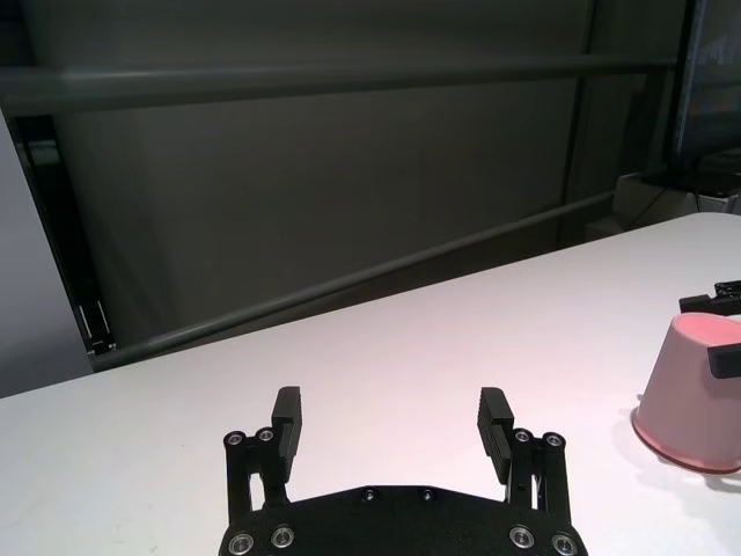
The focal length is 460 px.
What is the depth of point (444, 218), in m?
1.199
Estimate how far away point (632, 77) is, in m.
1.381
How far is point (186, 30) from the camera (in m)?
0.705
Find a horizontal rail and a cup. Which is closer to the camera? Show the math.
Horizontal rail: pixel (349, 81), depth: about 67.8 cm
Cup: pixel (694, 395), depth: about 28.0 cm
Depths: 28.0 < 67.8
Closer: cup
